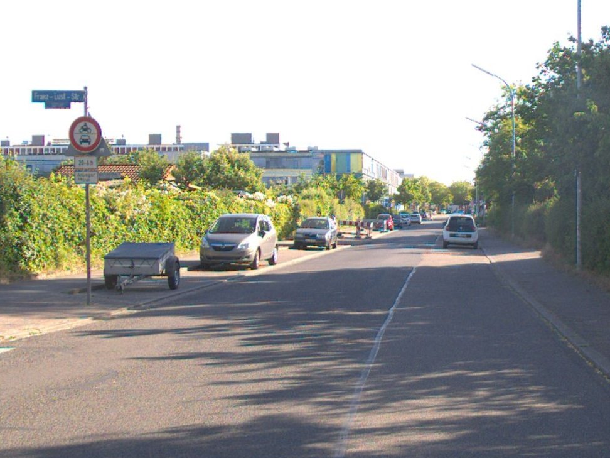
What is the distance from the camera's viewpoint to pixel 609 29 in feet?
77.9

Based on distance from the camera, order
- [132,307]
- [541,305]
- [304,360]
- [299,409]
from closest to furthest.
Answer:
[299,409] < [304,360] < [541,305] < [132,307]

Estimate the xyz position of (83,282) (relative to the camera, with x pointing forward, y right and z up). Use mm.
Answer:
(21369, -4470, -1032)

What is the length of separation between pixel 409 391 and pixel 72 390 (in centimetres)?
294

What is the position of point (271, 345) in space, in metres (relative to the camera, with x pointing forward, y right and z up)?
(11.89, -0.38, -1.28)

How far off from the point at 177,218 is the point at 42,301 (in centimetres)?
1857

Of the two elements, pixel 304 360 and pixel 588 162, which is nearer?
pixel 304 360

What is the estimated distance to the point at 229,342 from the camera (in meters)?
12.4

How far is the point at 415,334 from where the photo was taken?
1255cm

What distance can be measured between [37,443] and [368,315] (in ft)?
27.0

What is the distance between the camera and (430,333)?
12620mm

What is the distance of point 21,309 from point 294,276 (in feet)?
29.9

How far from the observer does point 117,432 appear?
7.38m

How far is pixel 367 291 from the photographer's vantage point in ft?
62.5

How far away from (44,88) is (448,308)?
26.0 ft

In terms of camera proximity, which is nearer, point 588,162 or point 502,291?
point 502,291

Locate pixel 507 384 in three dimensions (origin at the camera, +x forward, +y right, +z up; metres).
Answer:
(8.93, 1.80, -1.33)

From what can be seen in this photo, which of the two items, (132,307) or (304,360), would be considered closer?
(304,360)

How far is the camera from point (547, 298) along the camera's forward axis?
16.9 metres

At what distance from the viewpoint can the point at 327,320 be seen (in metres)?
14.4

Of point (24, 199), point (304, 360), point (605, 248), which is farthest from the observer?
point (24, 199)

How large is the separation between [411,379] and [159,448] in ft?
10.6

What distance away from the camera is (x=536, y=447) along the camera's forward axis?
21.6ft
